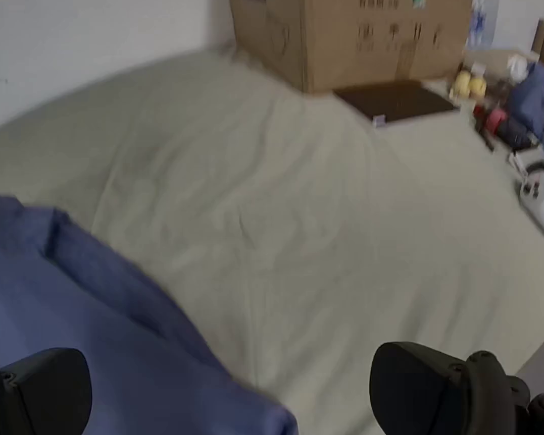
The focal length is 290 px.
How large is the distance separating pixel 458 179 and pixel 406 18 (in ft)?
1.31

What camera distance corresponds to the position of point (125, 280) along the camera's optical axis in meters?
0.29

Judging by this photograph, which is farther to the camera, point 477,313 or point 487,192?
point 487,192

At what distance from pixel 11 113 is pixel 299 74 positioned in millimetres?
1089

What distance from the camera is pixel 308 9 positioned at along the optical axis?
448mm

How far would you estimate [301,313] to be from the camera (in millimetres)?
280

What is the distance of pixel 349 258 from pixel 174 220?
0.743ft

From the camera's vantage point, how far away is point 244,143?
18.58 inches

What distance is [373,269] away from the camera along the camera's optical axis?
309 millimetres

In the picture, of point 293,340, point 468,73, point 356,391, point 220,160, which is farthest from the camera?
point 468,73

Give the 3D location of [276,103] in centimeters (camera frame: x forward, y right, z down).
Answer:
(56.4, 1.2, -23.4)

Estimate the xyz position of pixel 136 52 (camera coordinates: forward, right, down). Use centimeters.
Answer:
(84.3, -47.3, -59.9)

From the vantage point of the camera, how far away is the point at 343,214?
0.36m

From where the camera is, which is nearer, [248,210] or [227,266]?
[227,266]

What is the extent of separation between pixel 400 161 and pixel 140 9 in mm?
947

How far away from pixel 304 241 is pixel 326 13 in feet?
1.46

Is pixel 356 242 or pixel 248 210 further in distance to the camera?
pixel 248 210

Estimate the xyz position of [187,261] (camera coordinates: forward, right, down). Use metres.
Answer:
(0.324, -0.098, 0.052)

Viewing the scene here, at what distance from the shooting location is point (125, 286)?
0.29m

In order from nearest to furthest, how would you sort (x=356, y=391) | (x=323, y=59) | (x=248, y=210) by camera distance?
(x=356, y=391) < (x=248, y=210) < (x=323, y=59)

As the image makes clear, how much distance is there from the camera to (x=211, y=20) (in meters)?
0.87

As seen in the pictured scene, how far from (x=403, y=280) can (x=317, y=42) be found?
46.9cm

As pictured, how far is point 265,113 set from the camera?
53.9 cm
